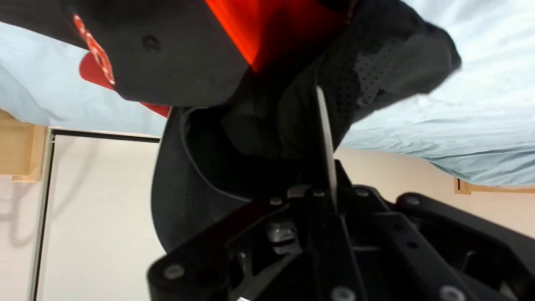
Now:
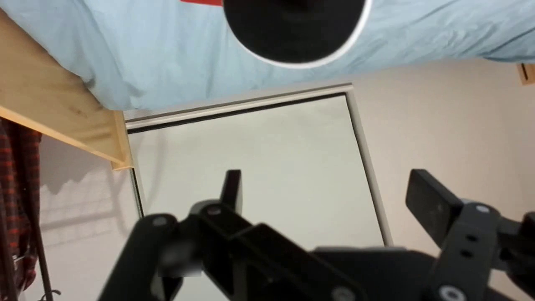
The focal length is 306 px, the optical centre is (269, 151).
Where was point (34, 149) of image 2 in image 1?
out of view
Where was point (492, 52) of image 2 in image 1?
[434, 159]
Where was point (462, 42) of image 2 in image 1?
[407, 147]
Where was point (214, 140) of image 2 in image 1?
[151, 165]
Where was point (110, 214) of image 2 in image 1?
[3, 217]
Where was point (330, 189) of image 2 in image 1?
hidden
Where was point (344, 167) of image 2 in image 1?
hidden
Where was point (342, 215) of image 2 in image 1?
hidden
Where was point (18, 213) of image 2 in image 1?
out of view
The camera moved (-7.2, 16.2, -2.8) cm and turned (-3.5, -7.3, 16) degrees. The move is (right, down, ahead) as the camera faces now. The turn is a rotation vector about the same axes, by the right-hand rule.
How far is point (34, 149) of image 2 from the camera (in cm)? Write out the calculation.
Same point in image 1: out of view, so can't triangulate
Depth by eye ≈ 112.4 cm
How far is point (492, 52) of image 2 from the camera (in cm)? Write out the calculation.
Same point in image 1: (434, 159)
Lens distortion: small
Corrected for the turn = (434, 159) rotated by (3.5, 7.3, -16) degrees = (481, 85)
Shift in y = 85 - 52 = 33 px
Pixels from centre = 85 - 151 = -66 px
Depth = (focal length · move down - pixels from centre · move ahead) / shift = (306 · 16.2 - (-66) · (-2.8)) / 33 = (4957.2 - 184.8) / 33 = 4772.4 / 33 = 144.6 cm
